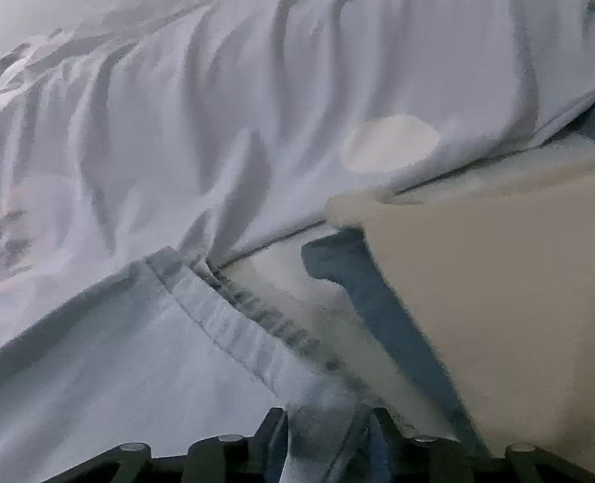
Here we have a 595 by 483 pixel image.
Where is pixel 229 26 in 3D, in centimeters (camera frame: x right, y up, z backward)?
(-8.8, 27.8, -52.0)

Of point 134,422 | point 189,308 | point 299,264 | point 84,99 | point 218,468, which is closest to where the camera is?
point 218,468

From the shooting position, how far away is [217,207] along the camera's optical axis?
0.38 meters

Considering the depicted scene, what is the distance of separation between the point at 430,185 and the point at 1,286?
0.43 meters

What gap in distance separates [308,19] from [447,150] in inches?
9.91

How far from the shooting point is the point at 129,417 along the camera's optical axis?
19.2cm

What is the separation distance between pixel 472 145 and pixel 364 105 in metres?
0.13

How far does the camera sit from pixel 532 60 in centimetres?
41.1

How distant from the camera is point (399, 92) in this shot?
0.45m

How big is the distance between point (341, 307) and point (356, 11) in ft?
1.31

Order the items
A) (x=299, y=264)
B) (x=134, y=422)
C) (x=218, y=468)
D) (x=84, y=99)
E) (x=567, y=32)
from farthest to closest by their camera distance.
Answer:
(x=84, y=99) > (x=567, y=32) > (x=299, y=264) > (x=134, y=422) > (x=218, y=468)

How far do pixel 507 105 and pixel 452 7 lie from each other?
15.6 cm

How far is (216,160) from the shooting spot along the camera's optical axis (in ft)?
1.45

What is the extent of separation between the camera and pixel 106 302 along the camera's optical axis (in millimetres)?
232

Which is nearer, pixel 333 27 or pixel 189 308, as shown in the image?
pixel 189 308

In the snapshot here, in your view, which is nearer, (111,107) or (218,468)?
(218,468)

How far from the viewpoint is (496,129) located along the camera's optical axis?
39.6 cm

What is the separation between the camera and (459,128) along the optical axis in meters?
0.41

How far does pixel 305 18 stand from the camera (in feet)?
1.64

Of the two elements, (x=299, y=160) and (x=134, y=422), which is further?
(x=299, y=160)

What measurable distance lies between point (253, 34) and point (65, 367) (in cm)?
43.8

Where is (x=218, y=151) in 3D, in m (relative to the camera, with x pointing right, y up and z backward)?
(-0.081, 0.094, -0.448)

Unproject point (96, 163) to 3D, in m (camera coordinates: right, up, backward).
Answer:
(-0.220, 0.092, -0.452)
